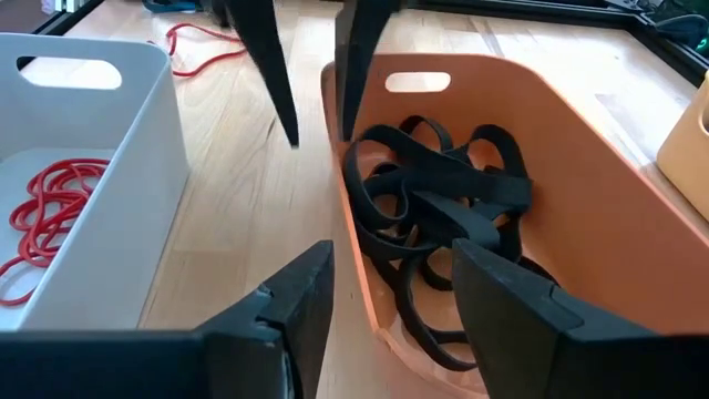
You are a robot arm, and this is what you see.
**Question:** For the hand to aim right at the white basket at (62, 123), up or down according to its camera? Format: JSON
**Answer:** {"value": "up"}

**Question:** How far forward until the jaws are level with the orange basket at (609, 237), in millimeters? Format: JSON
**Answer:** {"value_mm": 77}

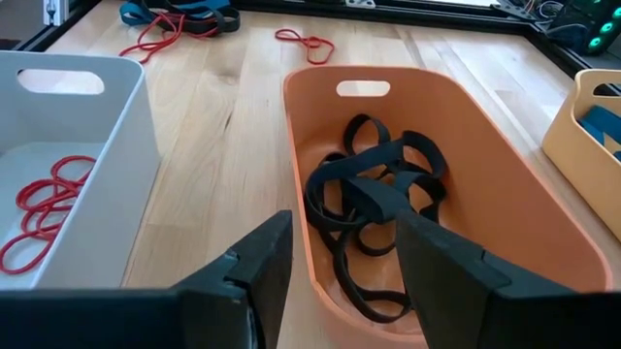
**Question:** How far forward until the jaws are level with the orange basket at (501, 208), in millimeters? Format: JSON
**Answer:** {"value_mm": 93}

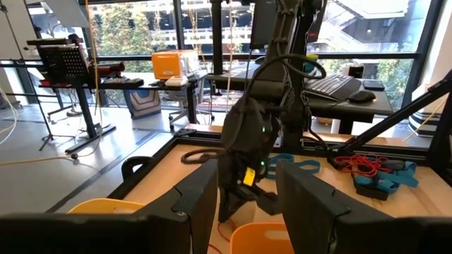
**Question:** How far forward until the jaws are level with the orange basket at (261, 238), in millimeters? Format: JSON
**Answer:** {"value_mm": 163}

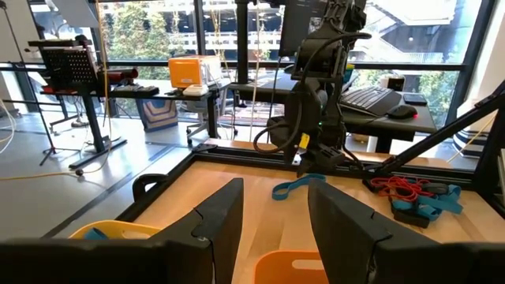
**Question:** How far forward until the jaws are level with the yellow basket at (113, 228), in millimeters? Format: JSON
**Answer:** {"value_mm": 209}

